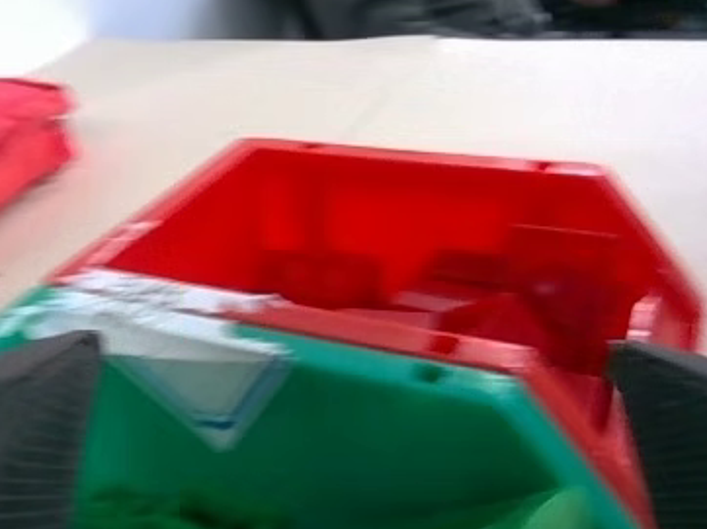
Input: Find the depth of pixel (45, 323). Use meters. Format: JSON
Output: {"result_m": 0.203}
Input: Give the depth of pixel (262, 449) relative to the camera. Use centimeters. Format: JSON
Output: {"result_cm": 19.4}
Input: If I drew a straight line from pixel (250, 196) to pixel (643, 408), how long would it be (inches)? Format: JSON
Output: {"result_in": 9.2}
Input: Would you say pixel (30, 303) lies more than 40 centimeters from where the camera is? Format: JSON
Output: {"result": false}
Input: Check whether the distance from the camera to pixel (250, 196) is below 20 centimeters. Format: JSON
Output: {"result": false}
